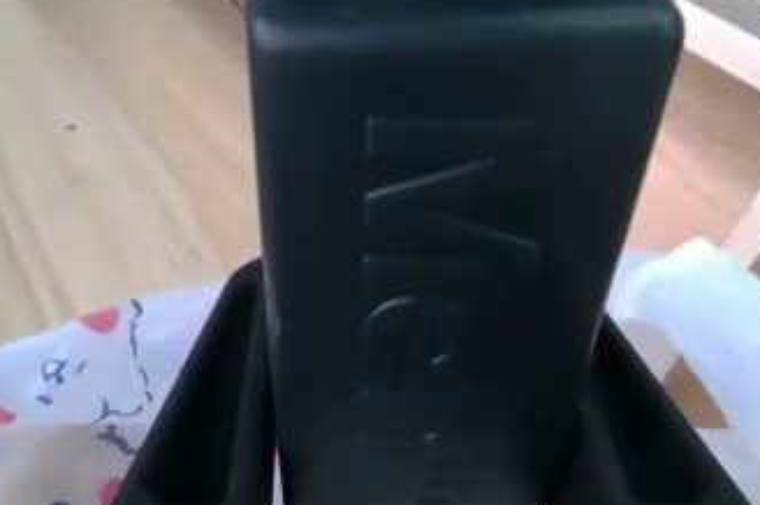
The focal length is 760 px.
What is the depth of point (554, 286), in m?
0.073
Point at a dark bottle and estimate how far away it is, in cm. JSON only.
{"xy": [466, 31], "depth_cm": 5.7}
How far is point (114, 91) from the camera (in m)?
0.500
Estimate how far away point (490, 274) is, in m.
0.072
